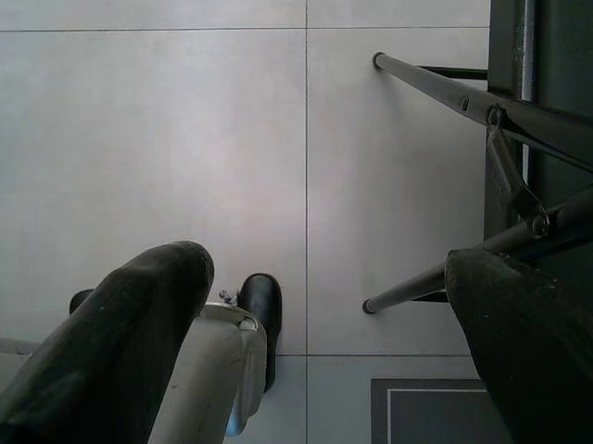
How much distance separates the camera from the point at (x=94, y=251)?
=> The distance from the camera to the point at (x=94, y=251) is 0.652 m.
what is distance of the point at (x=201, y=214) to the camera
=> The point at (x=201, y=214) lies at roughly 0.655 m from the camera.
What is the depth value of the point at (x=478, y=104)?
=> The point at (x=478, y=104) lies at roughly 0.279 m from the camera.
